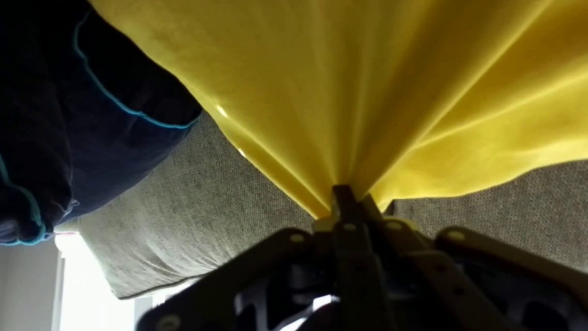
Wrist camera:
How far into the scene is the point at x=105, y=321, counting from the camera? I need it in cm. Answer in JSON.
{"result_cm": 165.9}

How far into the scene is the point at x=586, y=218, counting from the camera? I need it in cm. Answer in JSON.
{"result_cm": 32.1}

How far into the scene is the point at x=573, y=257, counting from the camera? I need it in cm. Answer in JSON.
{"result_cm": 34.3}

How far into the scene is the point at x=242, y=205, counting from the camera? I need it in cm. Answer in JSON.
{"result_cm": 47.7}

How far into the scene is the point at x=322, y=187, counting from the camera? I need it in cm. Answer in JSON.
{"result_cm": 16.5}

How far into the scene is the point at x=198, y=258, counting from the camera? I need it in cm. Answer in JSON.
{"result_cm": 59.4}

